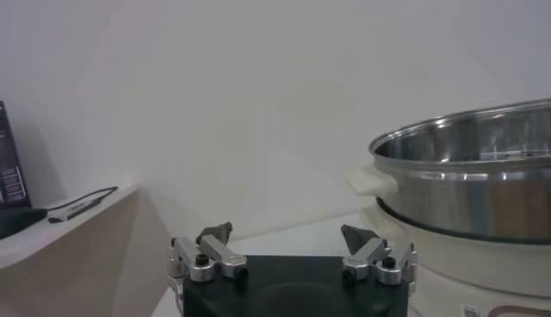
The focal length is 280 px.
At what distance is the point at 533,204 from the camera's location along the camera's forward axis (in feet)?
0.760

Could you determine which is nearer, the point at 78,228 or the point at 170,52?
the point at 170,52

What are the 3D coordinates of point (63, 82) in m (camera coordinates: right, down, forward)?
(-0.491, -0.177, 0.643)

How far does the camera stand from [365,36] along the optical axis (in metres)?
0.621

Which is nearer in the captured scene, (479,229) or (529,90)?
(479,229)

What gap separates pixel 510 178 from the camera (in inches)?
9.18

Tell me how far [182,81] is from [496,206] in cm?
61.1

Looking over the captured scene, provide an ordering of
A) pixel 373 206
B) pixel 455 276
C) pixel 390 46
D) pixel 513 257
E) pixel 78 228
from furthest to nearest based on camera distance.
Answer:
pixel 78 228 → pixel 390 46 → pixel 373 206 → pixel 455 276 → pixel 513 257

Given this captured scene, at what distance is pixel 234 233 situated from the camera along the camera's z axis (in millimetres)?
722

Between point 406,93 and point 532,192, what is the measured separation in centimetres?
45.8

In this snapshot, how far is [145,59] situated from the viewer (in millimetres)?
635

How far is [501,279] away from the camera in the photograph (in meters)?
0.264

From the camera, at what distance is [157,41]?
62.8 centimetres

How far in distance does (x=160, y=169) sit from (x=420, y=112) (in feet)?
2.065

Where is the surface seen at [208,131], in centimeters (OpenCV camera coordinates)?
(-16.0, -6.7, 66.7)

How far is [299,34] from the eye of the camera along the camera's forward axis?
623mm

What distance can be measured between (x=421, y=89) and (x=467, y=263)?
0.467 m
